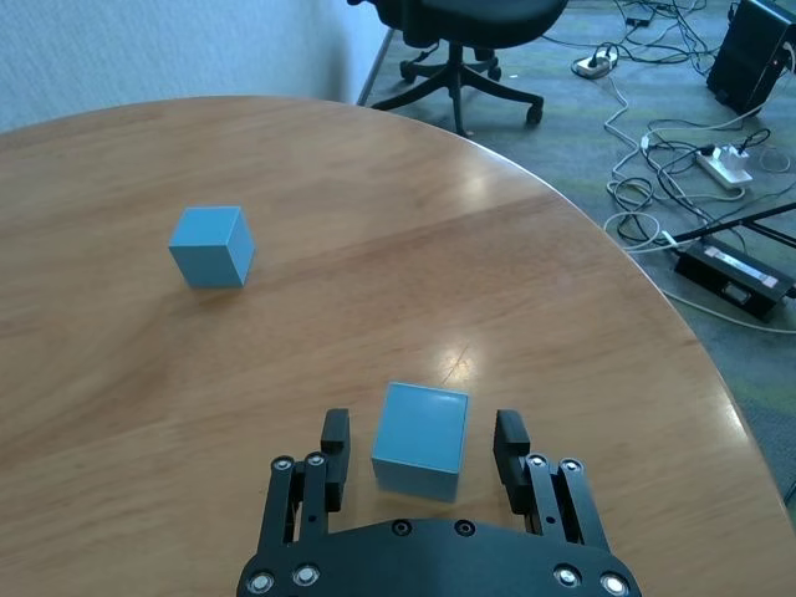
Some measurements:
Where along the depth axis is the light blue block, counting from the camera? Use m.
0.165m
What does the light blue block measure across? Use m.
0.030m
